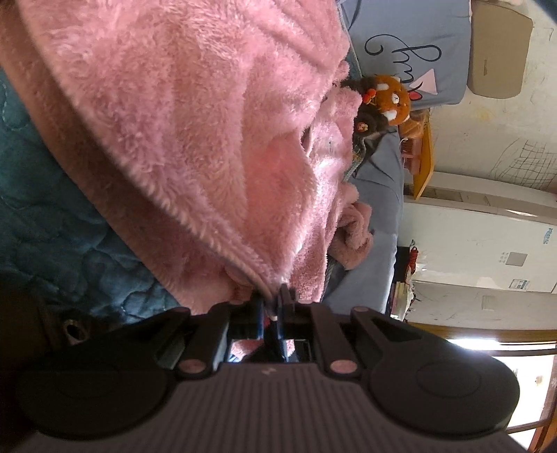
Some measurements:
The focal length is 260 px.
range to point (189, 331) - 8.0 centimeters
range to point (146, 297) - 14.5 centimeters
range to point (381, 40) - 54.7 centimeters
